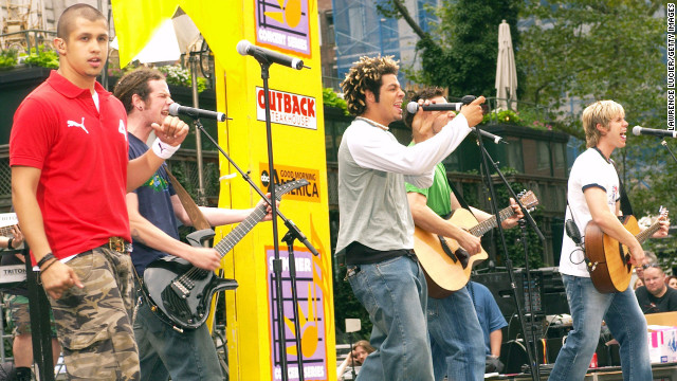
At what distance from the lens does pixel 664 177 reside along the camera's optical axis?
1917 inches

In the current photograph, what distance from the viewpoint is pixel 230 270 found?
10932 millimetres

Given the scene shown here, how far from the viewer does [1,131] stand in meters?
26.8

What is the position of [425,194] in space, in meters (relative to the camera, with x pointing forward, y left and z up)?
(11.47, -0.57, -0.02)

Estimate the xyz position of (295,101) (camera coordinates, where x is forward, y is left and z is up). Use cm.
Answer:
(1147, 28, 58)

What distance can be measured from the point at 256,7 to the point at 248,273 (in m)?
1.66

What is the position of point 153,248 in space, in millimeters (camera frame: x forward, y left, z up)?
(8994, 942, -294)

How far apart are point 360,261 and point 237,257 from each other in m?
1.58

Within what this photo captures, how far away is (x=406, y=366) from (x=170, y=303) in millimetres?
1263

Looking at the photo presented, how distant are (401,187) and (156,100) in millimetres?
1438

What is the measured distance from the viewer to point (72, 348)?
6939 mm

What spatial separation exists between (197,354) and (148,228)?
2.34 ft

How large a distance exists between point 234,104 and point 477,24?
3972 centimetres

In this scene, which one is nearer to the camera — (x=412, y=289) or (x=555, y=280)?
(x=412, y=289)

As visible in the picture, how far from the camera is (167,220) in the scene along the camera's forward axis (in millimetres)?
9405

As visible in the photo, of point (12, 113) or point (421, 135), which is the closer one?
point (421, 135)

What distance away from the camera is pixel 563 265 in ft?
41.3

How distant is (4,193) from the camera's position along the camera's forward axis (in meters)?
26.5

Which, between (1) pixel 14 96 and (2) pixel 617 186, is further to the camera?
(1) pixel 14 96

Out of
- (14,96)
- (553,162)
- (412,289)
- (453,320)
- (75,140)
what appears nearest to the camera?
(75,140)

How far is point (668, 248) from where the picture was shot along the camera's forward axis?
4603 centimetres

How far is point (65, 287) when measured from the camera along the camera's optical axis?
6.78m

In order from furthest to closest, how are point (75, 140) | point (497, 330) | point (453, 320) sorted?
1. point (497, 330)
2. point (453, 320)
3. point (75, 140)
